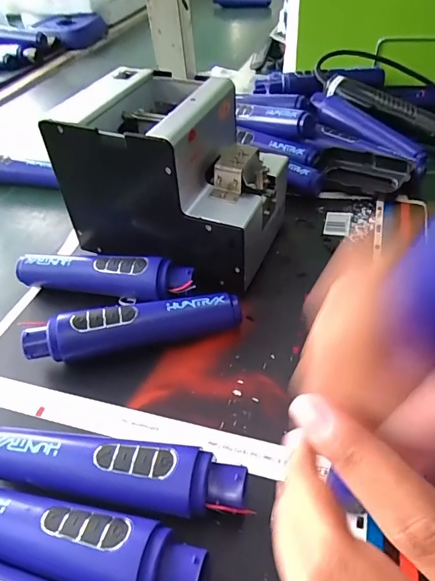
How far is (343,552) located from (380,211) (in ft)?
1.30

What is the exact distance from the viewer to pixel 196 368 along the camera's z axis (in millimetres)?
350

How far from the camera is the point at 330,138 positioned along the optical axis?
53.7cm

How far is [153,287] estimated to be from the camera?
38.5 centimetres

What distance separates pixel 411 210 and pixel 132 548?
1.392 ft

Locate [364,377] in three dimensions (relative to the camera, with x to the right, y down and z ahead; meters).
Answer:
(0.049, 0.029, 0.146)

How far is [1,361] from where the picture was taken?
0.36 metres

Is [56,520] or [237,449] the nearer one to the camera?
[56,520]

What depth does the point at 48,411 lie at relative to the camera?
0.33 meters

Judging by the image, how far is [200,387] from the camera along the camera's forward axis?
338 mm

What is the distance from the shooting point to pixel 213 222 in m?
0.36

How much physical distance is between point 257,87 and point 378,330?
652mm

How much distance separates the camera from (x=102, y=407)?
1.081 ft

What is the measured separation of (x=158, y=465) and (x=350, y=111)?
501 mm

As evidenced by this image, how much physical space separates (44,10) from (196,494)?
124.9 centimetres

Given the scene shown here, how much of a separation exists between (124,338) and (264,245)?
16.9 cm

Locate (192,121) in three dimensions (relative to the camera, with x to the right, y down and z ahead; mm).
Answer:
(-21, -137, 355)

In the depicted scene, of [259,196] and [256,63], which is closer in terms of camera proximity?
[259,196]

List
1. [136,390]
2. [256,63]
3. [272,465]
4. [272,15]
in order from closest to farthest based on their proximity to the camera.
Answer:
[272,465]
[136,390]
[256,63]
[272,15]

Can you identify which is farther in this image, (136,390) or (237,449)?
(136,390)

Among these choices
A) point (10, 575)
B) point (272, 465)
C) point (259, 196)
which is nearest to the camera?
point (10, 575)

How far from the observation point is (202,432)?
0.31 m

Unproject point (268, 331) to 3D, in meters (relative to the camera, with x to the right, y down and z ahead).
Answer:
(0.044, 0.035, 0.374)
